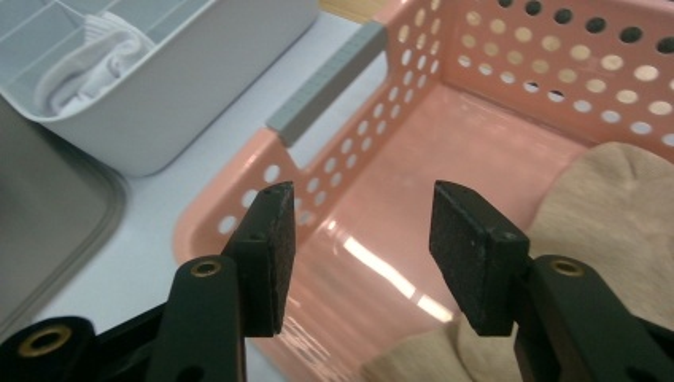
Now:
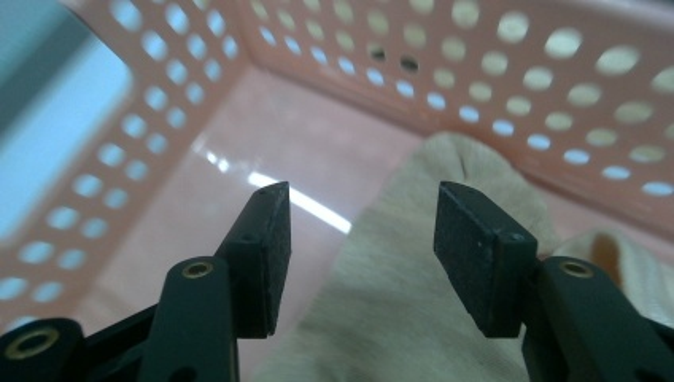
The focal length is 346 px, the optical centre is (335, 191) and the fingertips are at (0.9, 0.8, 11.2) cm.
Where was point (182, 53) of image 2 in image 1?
[414, 65]
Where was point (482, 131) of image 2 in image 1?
[647, 142]
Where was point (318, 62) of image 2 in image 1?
[495, 80]
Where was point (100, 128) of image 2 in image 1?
[365, 108]
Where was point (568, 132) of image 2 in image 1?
out of view
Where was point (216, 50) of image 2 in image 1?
[428, 67]
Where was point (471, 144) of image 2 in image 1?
[640, 151]
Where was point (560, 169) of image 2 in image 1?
out of view
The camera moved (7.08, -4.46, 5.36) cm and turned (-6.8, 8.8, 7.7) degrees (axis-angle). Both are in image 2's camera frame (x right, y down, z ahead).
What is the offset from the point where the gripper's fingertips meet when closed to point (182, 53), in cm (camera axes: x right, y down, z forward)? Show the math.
Match in image 1: (414, 65)
Lens distortion: small
Without the rotation = (414, 65) rotated by (6.8, -8.8, -7.7) degrees = (342, 13)
Disparity in x = 342 - 182 = 160 px
Pixels from centre = 342 - 335 = 7 px
Depth = (focal length * move right - pixels from centre * move ahead) / disparity = (346 * 7.08 - 7 * 5.36) / 160 = (2449.68 - 37.52) / 160 = 2412.16 / 160 = 15.1 cm
Right of the camera = (x - centre x) * depth / focal length = (182 - 335) * 15.1 / 346 = -6.7 cm
Down from the camera = (y - centre y) * depth / focal length = (53 - 191) * 15.1 / 346 = -6.0 cm
Offset = (right, down, depth) - fingertips = (-6.7, -6.0, 15.1) - (0.9, 0.8, 11.2) = (-7.6, -6.8, 3.9) cm
Between the fingers? no
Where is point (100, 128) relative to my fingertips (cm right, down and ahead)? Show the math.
Match in image 1: (365, 108)
Lens distortion: small
Without the rotation = (365, 108) rotated by (6.8, -8.8, -7.7) degrees = (297, 63)
Disparity in x = 297 - 100 = 197 px
Pixels from centre = 297 - 335 = -38 px
Depth = (focal length * move right - pixels from centre * move ahead) / disparity = (346 * 7.08 - (-38) * 5.36) / 197 = (2449.68 - (-203.68)) / 197 = 2653.36 / 197 = 13.5 cm
Right of the camera = (x - centre x) * depth / focal length = (100 - 335) * 13.5 / 346 = -9.2 cm
Down from the camera = (y - centre y) * depth / focal length = (128 - 191) * 13.5 / 346 = -2.5 cm
Offset = (right, down, depth) - fingertips = (-9.2, -2.5, 13.5) - (0.9, 0.8, 11.2) = (-10.1, -3.3, 2.3) cm
Between the fingers? no
